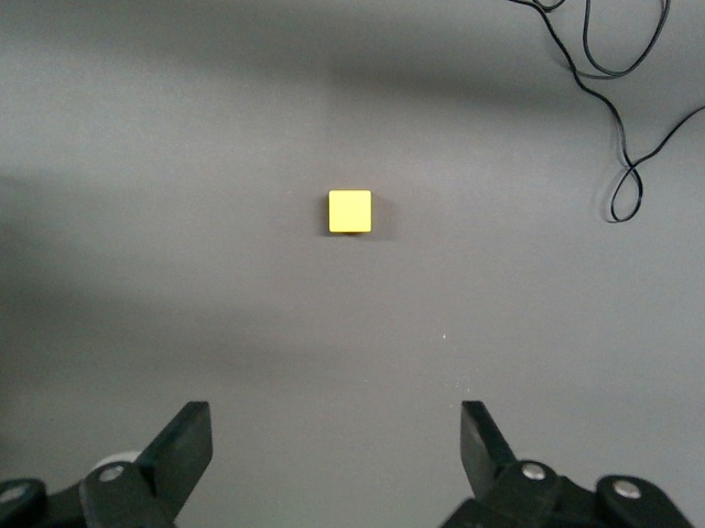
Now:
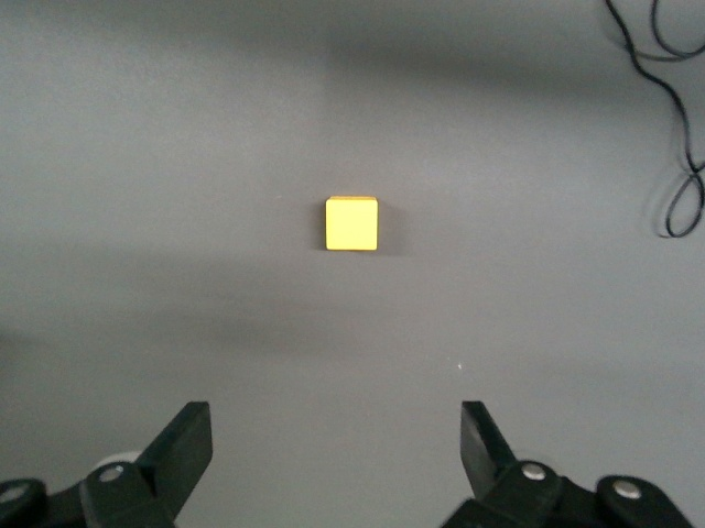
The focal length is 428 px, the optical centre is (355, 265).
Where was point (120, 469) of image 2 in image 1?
on the gripper
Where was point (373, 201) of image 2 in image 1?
[368, 192]
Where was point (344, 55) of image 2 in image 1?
[342, 77]
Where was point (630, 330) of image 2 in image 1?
[589, 303]
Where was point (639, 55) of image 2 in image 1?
[580, 74]
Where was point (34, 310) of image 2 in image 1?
[80, 292]
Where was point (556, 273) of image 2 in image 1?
[523, 254]
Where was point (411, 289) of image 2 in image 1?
[401, 269]
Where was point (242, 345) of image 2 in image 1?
[257, 320]
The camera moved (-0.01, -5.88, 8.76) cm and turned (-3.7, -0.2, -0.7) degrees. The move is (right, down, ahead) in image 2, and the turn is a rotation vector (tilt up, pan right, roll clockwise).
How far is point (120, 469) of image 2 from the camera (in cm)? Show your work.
Same point in image 1: it moves with the camera, so can't triangulate
Estimated depth ~ 10.8 cm
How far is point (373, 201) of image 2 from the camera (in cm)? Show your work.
Same point in image 1: (368, 192)
Lens distortion: small
Corrected for the turn = (368, 192) rotated by (3.7, 0.2, 0.7) degrees = (371, 163)
Disparity in y = 163 - 201 = -38 px
Pixels from centre = 163 - 265 = -102 px
Depth = (focal length * move down - pixels from centre * move ahead) / disparity = (428 * (-5.88) - (-102) * 8.76) / (-38) = (-2516.64 - (-893.52)) / (-38) = -1623.12 / (-38) = 42.7 cm
